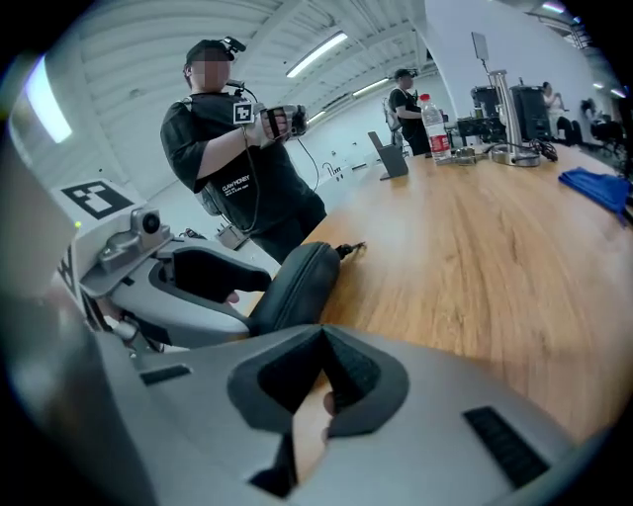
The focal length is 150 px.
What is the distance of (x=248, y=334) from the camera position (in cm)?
7.9

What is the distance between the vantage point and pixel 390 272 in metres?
0.165

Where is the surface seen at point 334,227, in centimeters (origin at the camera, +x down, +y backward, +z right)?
(-5.3, -32.7, 2.8)

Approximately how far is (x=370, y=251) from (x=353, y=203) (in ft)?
0.769

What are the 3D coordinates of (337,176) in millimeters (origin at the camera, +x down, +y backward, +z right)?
(-1589, -2930, 326)

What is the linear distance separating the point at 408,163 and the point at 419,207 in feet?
1.395

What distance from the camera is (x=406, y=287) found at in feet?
0.459

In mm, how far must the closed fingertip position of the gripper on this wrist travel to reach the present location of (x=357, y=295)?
74

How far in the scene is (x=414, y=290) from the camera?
0.437 ft

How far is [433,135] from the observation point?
13.16 inches

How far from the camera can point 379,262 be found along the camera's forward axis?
186 mm

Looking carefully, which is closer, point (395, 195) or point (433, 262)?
point (433, 262)

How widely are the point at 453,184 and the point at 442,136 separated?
0.244m

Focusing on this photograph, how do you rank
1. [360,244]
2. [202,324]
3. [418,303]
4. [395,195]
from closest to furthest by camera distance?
[202,324], [418,303], [360,244], [395,195]

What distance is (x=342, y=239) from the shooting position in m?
0.272

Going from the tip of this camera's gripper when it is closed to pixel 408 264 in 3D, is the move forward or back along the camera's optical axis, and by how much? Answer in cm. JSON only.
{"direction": "forward", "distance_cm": 5.4}

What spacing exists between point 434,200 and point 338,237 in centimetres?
20.0

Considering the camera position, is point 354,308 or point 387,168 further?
point 387,168

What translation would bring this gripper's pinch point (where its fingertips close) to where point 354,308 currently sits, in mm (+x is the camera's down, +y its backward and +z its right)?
(8, -45, 41)

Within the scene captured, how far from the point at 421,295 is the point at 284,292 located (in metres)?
0.127

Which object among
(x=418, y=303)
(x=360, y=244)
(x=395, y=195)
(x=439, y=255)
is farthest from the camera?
(x=395, y=195)

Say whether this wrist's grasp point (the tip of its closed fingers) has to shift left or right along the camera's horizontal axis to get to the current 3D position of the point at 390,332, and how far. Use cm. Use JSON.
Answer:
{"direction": "right", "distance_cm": 6.6}

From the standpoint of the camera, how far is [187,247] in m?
0.114

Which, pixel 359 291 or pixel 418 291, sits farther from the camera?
pixel 359 291

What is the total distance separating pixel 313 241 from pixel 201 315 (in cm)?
26.6

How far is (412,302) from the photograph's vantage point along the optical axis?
12.4 centimetres

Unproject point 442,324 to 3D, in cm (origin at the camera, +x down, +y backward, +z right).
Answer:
(6.0, -9.5, 9.9)
